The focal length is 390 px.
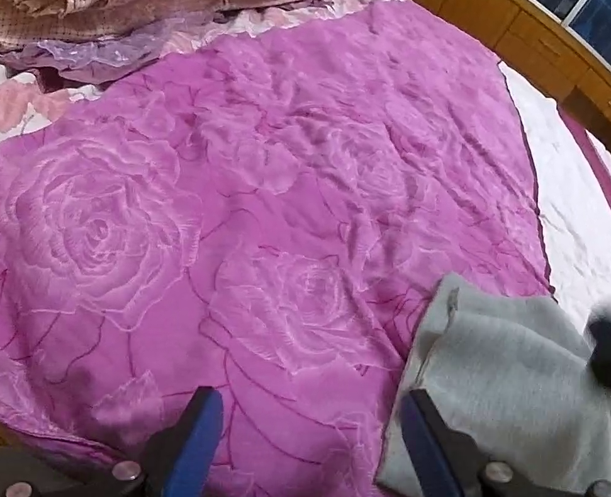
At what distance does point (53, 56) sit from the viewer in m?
0.203

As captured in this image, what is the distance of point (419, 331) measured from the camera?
0.182 meters

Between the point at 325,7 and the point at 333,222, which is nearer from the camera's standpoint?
the point at 333,222

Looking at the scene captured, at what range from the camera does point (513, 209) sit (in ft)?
1.264

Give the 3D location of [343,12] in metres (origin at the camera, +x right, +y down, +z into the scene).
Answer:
(0.068, -0.446, 0.627)

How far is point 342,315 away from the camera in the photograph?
0.619 feet

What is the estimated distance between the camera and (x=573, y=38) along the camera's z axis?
6.039 feet

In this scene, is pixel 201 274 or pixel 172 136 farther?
pixel 172 136

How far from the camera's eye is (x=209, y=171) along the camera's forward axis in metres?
0.212

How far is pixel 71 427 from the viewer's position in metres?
0.115

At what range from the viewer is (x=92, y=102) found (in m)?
0.202

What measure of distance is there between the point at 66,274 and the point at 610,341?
0.200 meters

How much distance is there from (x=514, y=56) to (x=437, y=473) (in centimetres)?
237.6

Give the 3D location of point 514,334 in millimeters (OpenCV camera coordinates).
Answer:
(109, 42, 176)

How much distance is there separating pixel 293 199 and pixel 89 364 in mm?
149

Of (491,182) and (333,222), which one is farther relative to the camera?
(491,182)

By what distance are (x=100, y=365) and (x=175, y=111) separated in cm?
17.4

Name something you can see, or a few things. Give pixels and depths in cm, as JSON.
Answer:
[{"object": "purple rose quilt", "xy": [199, 218], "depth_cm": 18.7}, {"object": "white sheet", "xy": [584, 218], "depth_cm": 48.3}, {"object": "grey pants", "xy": [502, 370], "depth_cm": 16.1}]
